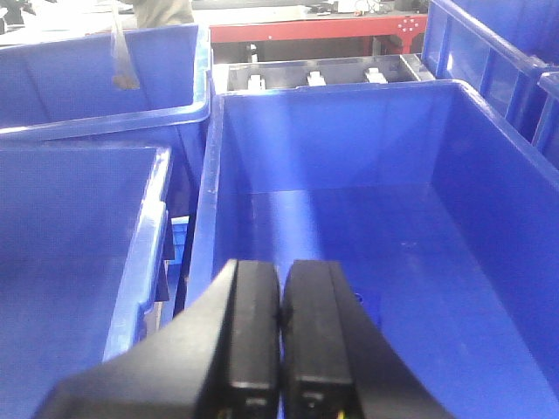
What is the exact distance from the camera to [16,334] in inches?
18.74

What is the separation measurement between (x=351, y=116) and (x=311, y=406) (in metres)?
0.565

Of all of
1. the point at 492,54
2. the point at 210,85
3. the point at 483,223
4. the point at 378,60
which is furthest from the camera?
the point at 378,60

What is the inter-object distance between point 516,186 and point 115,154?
436 mm

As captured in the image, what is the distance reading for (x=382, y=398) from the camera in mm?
67

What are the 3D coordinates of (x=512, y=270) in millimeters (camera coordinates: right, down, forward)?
(263, 86, 475)

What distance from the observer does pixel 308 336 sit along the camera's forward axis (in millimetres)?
85

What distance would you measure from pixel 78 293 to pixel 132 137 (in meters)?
0.198

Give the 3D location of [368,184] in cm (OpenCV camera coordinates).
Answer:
(15.4, -1.0, 67.9)

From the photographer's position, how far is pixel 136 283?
326 millimetres

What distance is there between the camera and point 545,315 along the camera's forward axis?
425 mm

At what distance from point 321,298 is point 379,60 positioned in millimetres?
1071

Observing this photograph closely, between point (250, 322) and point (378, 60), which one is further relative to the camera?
point (378, 60)

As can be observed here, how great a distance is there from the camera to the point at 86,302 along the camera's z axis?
0.509 m

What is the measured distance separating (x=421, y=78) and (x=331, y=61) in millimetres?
228

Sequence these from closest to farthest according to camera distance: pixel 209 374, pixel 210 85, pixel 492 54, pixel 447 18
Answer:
pixel 209 374 < pixel 210 85 < pixel 492 54 < pixel 447 18

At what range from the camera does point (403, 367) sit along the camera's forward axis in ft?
0.250

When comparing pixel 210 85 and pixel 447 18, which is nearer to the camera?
pixel 210 85

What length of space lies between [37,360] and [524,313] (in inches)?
20.00

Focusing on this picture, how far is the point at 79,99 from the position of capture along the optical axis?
0.790 metres

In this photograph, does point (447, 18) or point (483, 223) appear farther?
point (447, 18)

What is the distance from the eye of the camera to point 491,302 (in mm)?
497

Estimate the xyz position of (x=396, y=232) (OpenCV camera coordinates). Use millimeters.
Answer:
(175, 58, 600)
